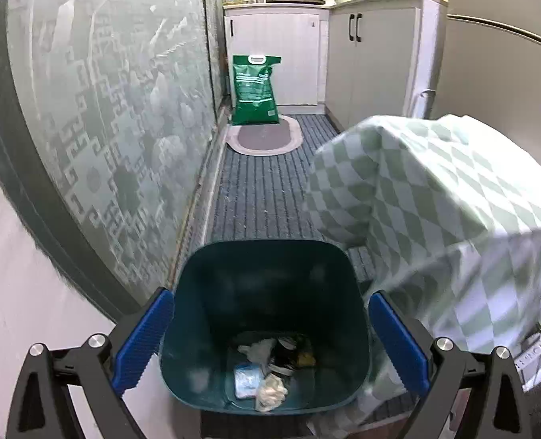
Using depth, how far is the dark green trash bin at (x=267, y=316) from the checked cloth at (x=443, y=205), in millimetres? 370 mm.
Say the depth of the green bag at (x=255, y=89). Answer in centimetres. 122.3 cm.
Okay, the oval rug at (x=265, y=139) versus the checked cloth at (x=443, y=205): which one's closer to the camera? The checked cloth.
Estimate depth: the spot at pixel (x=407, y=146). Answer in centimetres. 17.8 cm.
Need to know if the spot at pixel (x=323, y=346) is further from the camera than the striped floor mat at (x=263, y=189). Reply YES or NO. NO.
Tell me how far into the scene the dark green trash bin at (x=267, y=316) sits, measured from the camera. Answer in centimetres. 43.2 cm.
